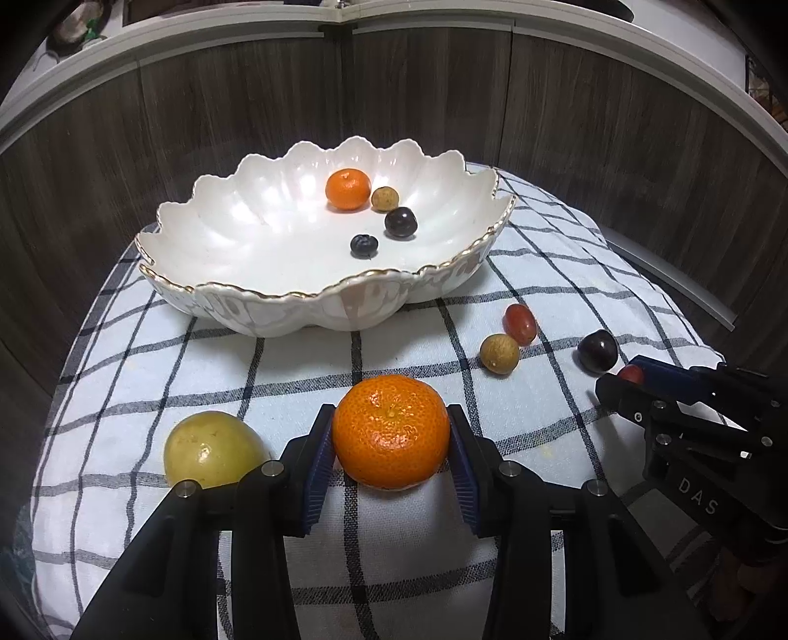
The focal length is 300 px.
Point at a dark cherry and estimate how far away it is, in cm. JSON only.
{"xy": [400, 221], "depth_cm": 23.7}
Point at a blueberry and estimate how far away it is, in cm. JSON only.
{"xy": [362, 245], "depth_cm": 22.1}
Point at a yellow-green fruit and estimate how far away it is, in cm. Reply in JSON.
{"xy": [209, 447], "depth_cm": 9.3}
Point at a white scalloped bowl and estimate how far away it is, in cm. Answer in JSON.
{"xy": [255, 254], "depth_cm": 23.9}
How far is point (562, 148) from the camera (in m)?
0.377
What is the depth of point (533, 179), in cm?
45.0
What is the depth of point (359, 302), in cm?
12.3
